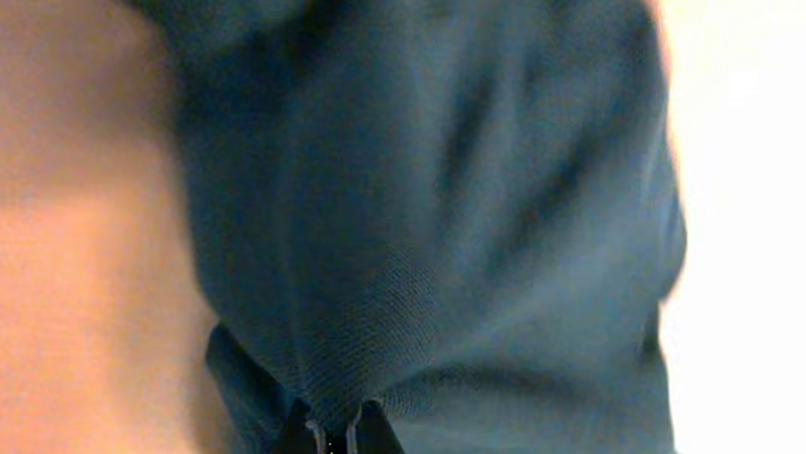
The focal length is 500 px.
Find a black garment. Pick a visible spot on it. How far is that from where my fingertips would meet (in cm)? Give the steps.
Where the fingertips would meet: at (331, 430), depth ≈ 9.5 cm
Black garment: at (512, 158), depth ≈ 23.1 cm
Forward = object depth − fingertip depth = 23.1 − 9.5 = 13.6 cm
Right of the fingertips ≈ 8.4 cm
Down from the fingertips ≈ -7.6 cm
Straight-line distance = √(forward² + right² + down²) = √(13.6² + 8.4² + (-7.6)²) = 17.7 cm
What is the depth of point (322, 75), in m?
0.214
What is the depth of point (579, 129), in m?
0.231
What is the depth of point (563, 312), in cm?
23.5
